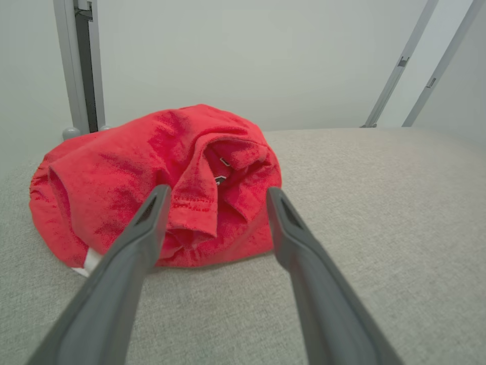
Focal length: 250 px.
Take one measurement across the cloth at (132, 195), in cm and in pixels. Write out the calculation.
True span ≈ 19.3 cm
Edge pixels: (31, 211), (280, 173)
Span in the image = √((280 - 31)² + (211 - 173)²) = 252 px
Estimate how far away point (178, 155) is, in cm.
14.2
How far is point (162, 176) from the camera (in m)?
0.142
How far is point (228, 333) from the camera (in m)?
0.151
